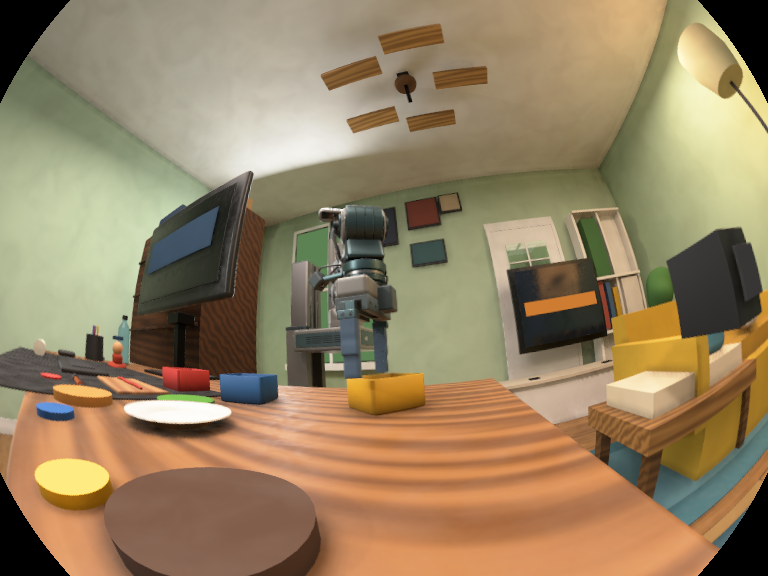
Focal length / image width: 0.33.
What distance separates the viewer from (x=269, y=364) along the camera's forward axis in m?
3.247

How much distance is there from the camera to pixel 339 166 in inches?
108.79

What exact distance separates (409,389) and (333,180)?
3.130 meters

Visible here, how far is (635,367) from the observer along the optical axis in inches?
32.33

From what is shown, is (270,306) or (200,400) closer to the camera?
(200,400)

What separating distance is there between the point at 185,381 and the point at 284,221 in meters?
3.808

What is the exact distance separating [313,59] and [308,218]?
2441mm

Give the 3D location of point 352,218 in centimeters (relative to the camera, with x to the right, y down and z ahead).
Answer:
(-4.8, -10.5, 37.7)

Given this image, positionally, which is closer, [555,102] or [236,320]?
[236,320]

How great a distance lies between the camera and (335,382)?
2922mm

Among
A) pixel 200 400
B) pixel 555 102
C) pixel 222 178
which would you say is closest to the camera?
pixel 200 400

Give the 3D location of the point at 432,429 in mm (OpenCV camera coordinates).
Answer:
(48, 140, 225)

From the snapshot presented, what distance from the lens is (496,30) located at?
1120mm

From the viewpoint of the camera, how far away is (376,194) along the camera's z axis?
133.02 inches

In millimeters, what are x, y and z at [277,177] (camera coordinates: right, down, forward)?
(-1318, -1367, 2790)

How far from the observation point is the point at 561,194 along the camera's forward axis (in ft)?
8.705

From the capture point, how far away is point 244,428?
22.3 cm

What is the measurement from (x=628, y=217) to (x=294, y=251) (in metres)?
4.658

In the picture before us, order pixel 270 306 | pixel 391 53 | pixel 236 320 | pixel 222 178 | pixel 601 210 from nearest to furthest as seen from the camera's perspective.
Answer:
pixel 236 320, pixel 391 53, pixel 601 210, pixel 222 178, pixel 270 306

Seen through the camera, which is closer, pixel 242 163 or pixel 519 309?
pixel 519 309

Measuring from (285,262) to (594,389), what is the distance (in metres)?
4.099

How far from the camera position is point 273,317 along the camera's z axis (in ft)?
11.173

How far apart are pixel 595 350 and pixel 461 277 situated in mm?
1796
